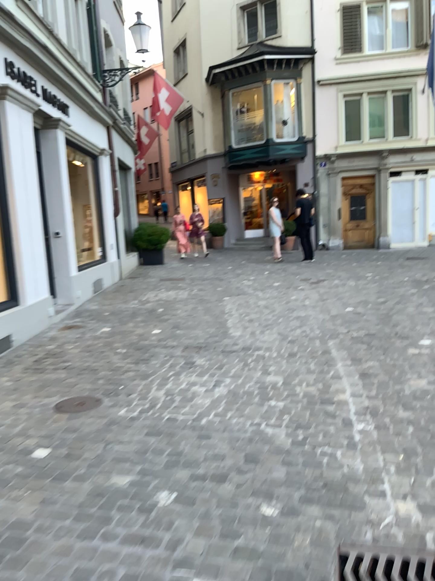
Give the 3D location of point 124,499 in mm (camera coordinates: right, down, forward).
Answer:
(-429, 1001, 2252)

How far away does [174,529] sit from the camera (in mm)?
2031

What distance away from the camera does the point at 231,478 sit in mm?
2406

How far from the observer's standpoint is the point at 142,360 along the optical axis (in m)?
4.32

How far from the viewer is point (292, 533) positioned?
1995mm

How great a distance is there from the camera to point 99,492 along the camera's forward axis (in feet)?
7.58

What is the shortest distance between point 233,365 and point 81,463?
5.94ft

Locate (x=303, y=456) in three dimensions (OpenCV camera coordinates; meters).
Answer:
(0.47, 0.93, 2.61)

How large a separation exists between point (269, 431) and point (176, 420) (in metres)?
0.61

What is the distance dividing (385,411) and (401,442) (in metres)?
0.44

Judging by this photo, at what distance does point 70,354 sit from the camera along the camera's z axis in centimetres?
455

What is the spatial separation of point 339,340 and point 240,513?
9.64 feet

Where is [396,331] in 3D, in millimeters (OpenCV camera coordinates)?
(1858, 487, 4988)

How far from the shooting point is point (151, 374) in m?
3.96

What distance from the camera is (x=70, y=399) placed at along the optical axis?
346cm

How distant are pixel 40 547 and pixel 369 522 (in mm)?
1358

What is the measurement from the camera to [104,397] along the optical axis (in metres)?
3.50

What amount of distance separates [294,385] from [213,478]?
4.55 ft
